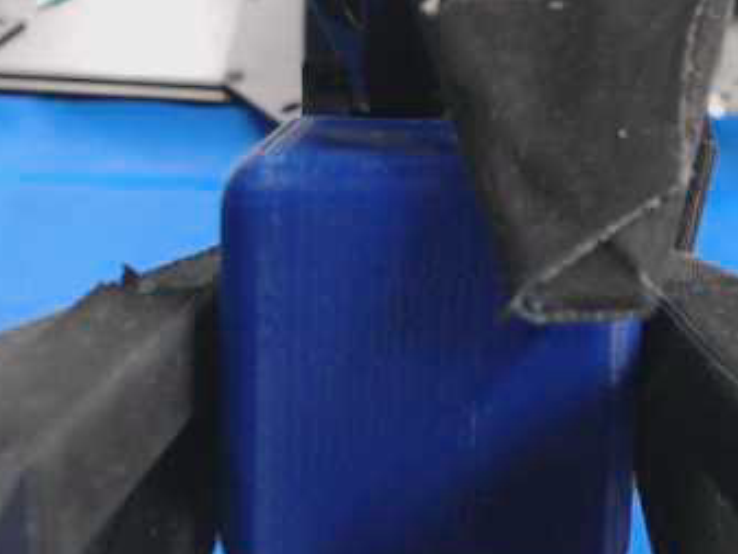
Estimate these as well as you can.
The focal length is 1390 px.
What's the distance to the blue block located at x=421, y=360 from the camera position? I'd say 13.2 centimeters.
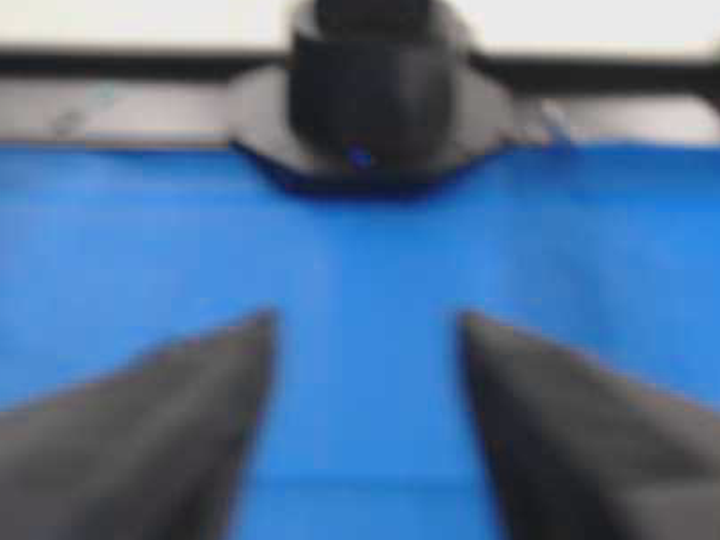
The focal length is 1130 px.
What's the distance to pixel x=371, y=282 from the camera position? I'd say 66.9 centimeters.
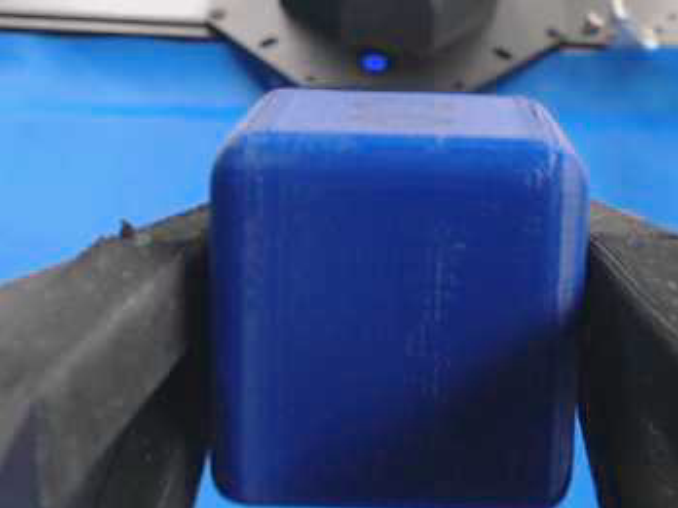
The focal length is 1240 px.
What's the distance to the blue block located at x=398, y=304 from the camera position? I'd say 12.7 centimeters.
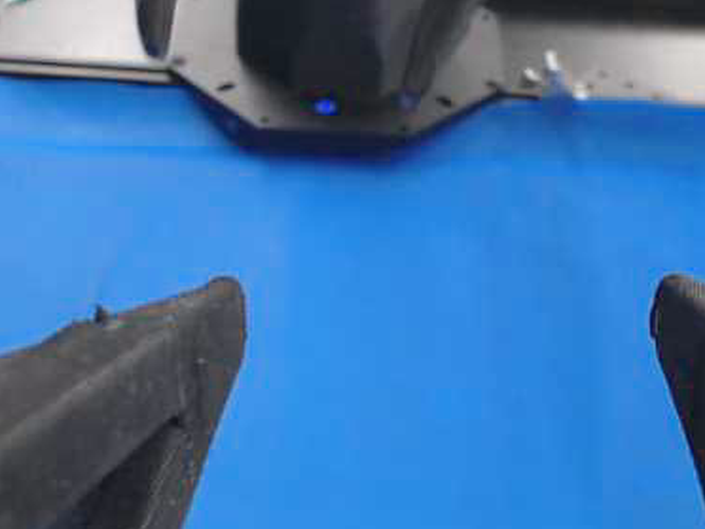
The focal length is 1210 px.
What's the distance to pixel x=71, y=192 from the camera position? I'd say 64.7 centimeters.
